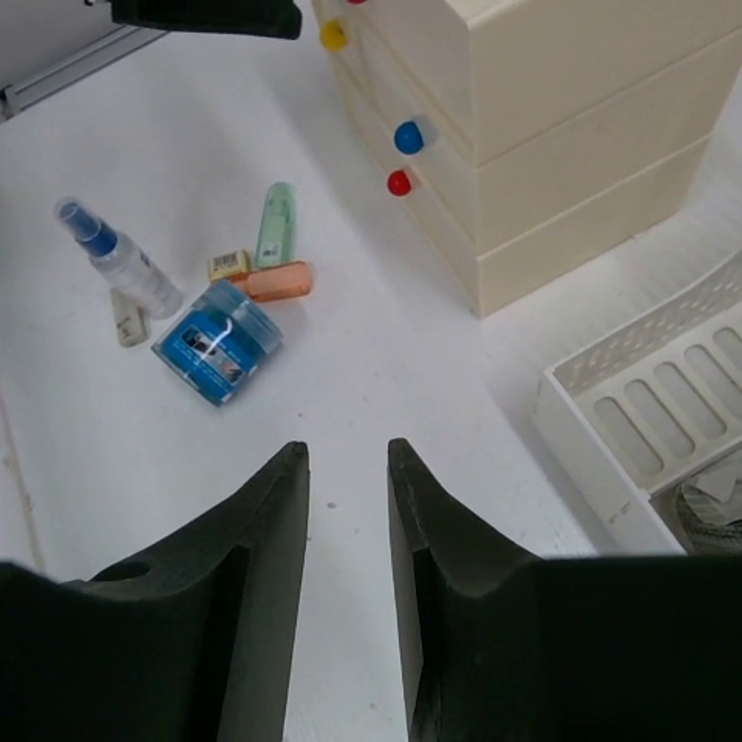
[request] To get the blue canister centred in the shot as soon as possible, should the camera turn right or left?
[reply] Left.
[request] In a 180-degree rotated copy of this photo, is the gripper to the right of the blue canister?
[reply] No.
